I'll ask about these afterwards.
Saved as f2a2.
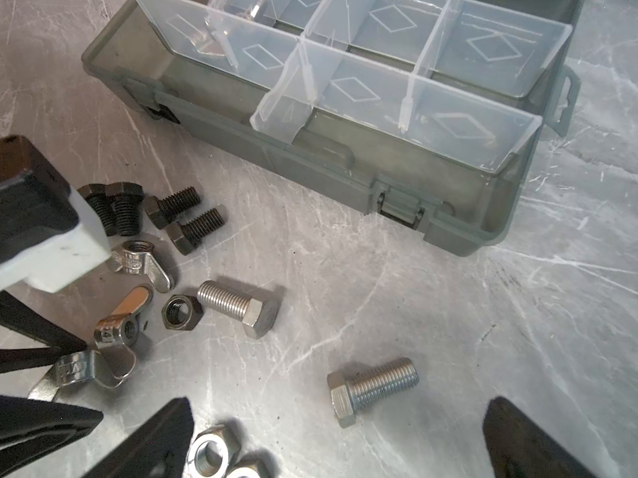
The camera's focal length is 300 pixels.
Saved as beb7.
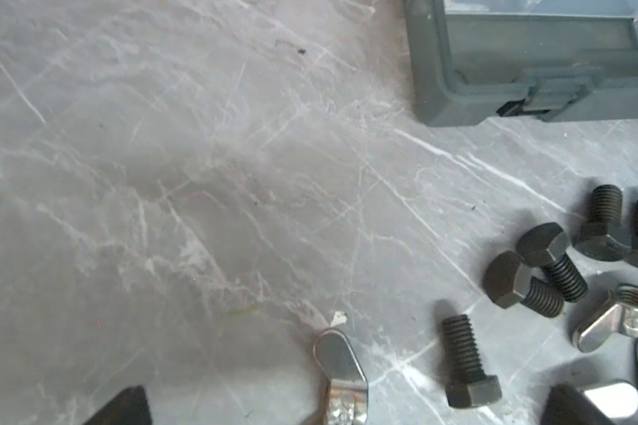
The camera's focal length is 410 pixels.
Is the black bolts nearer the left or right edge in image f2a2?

Left.

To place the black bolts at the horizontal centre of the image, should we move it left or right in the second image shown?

Left.

